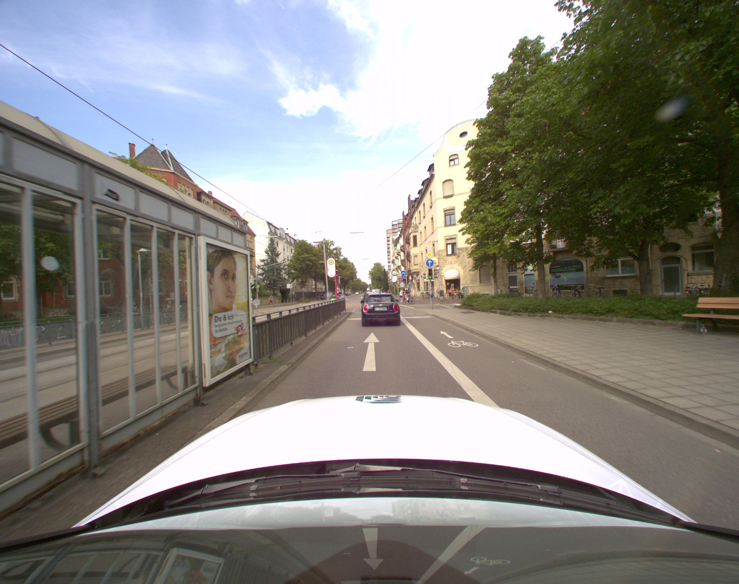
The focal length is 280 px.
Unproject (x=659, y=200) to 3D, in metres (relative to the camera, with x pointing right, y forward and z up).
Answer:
(10.68, 10.37, 3.33)

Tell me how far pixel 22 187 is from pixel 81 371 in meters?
1.26

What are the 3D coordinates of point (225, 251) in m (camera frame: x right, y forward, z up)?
(-2.17, 4.02, 0.55)

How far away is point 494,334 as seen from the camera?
8.32 metres

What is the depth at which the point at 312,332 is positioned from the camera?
9262 millimetres

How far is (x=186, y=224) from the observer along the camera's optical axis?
325cm

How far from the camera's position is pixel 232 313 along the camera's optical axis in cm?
415

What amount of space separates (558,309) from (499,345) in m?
4.87

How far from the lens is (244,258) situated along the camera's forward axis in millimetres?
4620

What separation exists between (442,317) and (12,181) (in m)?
13.6

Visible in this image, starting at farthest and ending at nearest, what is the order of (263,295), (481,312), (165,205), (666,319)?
(263,295)
(481,312)
(666,319)
(165,205)

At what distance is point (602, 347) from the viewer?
5.96 metres

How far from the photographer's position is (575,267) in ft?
96.9

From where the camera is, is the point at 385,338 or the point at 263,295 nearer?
the point at 385,338

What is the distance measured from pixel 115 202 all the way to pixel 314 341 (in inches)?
225

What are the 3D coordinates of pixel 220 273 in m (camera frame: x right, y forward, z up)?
(-2.16, 3.87, 0.23)

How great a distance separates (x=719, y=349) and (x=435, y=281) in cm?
3097

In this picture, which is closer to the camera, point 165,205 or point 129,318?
point 129,318

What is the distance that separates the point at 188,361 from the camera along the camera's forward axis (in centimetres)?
334

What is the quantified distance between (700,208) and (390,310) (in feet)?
34.3

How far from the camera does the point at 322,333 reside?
29.4 ft

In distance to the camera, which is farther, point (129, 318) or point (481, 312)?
point (481, 312)

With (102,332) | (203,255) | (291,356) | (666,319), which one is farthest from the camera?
(666,319)
